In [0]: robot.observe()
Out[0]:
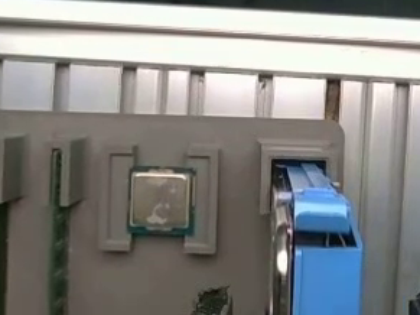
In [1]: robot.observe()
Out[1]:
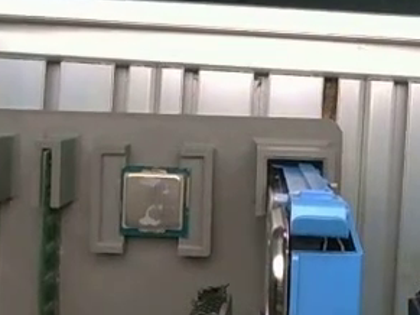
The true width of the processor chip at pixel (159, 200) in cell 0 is 3.6 centimeters.
